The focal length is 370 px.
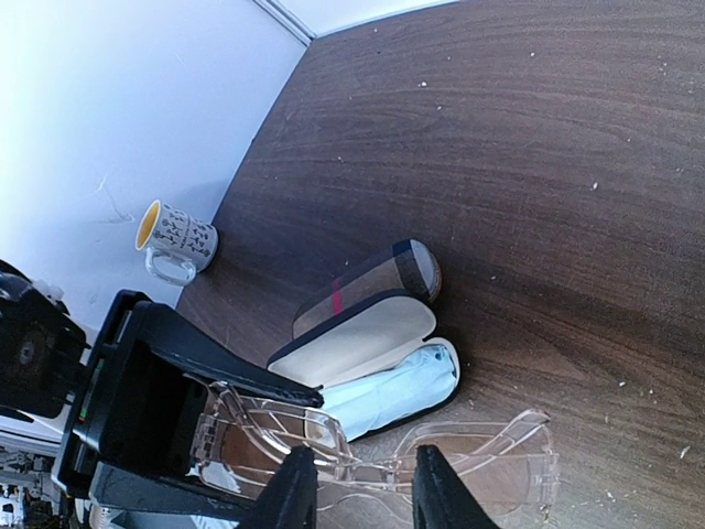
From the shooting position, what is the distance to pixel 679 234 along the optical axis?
0.646ft

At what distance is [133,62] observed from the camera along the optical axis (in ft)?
1.69

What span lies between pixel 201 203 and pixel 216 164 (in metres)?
0.08

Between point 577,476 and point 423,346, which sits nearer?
point 577,476

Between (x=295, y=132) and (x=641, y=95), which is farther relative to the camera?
(x=295, y=132)

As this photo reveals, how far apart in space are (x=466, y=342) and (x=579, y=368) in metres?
0.09

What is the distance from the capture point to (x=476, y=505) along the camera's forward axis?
6.0 cm

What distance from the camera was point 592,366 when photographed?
213 mm

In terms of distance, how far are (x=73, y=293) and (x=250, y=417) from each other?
1.990 ft

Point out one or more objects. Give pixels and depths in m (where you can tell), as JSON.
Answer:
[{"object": "sunglasses", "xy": [496, 463]}, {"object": "patterned mug", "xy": [174, 243], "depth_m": 0.529}, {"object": "open black case", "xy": [391, 397], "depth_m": 0.294}]

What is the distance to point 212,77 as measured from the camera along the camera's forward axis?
0.62 meters

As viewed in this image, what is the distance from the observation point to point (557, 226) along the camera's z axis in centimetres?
26.3

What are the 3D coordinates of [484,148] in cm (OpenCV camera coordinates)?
(12.0, -10.8, 33.1)

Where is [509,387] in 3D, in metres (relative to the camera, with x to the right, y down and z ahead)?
(0.110, 0.091, 0.246)

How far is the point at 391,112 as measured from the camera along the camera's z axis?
43.5cm

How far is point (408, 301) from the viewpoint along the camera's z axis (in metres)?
0.26

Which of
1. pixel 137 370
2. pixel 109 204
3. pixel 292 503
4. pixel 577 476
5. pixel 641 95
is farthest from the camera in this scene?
pixel 109 204

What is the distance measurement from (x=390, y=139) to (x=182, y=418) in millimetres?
362
